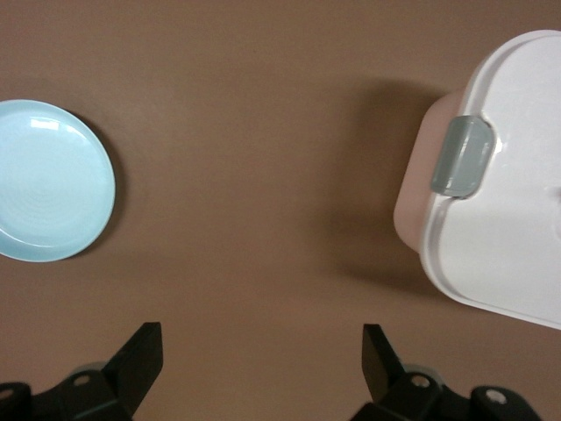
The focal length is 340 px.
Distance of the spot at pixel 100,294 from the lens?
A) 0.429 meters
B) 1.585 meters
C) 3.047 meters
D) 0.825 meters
A) 0.429 meters
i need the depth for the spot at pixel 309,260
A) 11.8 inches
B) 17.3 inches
B) 17.3 inches
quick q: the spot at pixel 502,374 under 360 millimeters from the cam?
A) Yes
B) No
B) No
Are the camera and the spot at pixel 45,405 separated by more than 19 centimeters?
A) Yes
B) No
B) No
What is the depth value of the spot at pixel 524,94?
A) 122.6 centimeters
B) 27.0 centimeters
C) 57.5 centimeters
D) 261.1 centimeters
B) 27.0 centimeters
